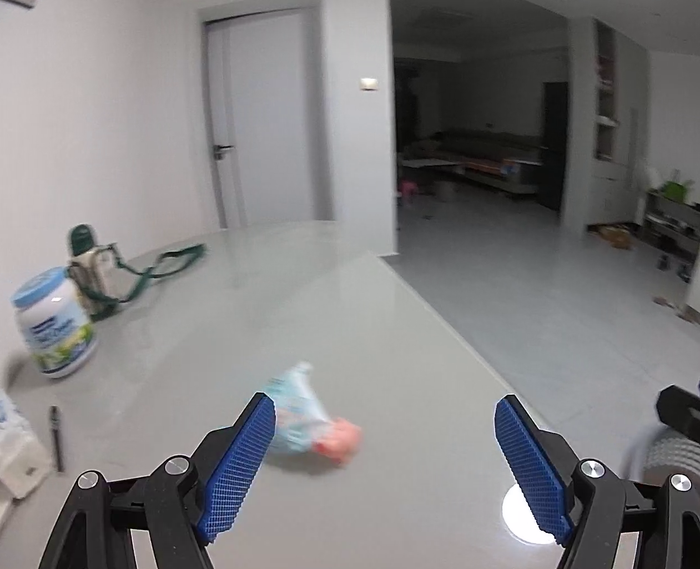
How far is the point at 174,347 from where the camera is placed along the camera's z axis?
0.49 m

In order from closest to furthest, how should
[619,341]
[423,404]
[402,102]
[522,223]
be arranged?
[423,404], [619,341], [522,223], [402,102]

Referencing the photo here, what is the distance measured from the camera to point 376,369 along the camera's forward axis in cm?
41.1

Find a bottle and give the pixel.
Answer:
[89,263]

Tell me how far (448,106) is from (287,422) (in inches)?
284.91

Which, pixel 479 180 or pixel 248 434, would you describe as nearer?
pixel 248 434

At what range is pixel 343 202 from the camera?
2275mm

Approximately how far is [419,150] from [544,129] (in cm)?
302.9

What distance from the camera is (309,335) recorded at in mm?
488

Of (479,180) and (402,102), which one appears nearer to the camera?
(479,180)

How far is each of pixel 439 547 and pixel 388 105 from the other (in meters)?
2.30

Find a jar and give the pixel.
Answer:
[54, 322]

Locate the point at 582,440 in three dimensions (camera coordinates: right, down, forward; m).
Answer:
(0.870, 0.585, 0.970)

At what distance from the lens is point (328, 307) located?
0.56 metres

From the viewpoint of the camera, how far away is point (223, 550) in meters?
0.21

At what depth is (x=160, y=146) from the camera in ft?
5.13

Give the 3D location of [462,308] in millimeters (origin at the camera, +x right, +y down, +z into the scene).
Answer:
(650, 135, 1904)

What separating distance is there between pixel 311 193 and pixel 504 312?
157.4 cm

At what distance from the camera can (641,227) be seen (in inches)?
111.44
